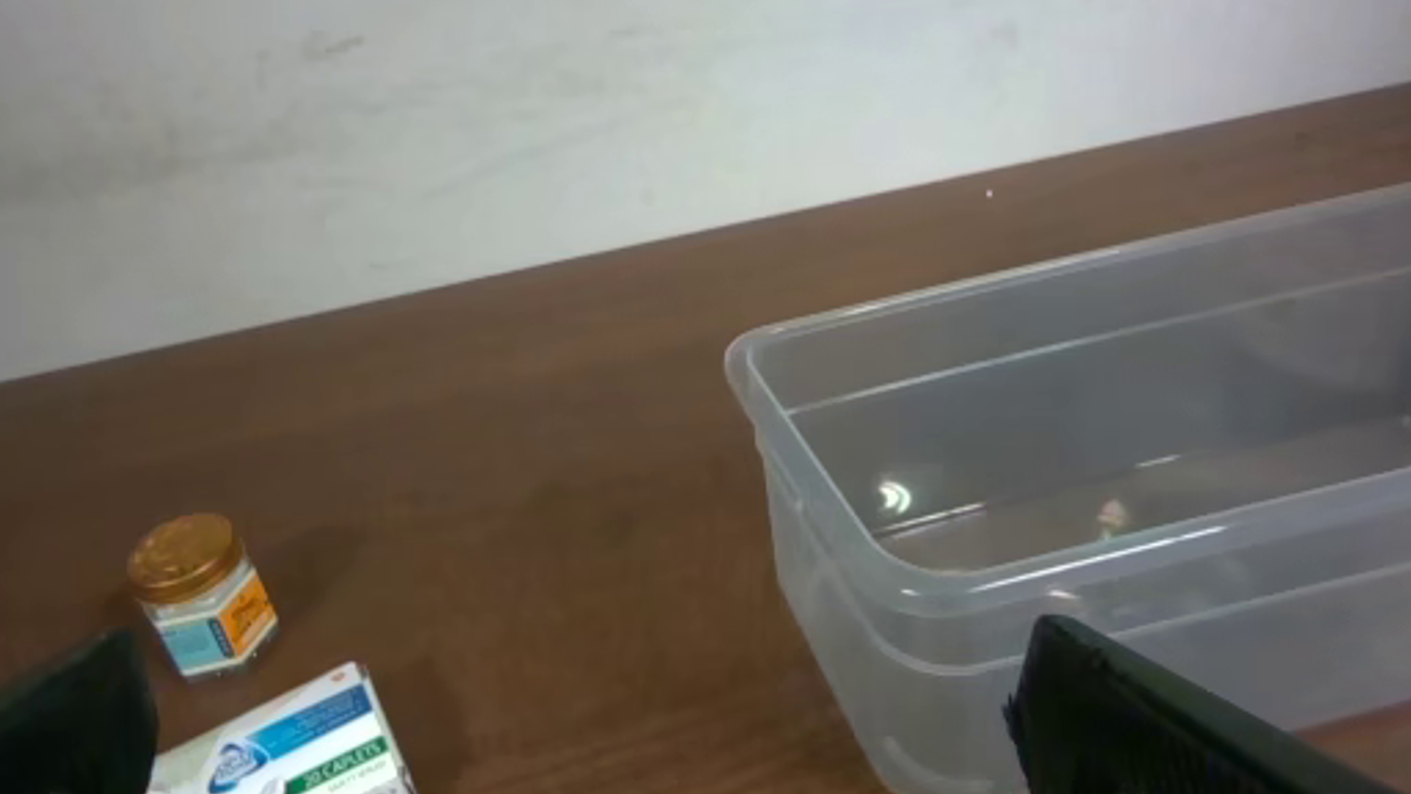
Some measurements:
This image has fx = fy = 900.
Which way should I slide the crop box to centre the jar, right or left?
Left
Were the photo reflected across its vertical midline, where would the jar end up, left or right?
Right
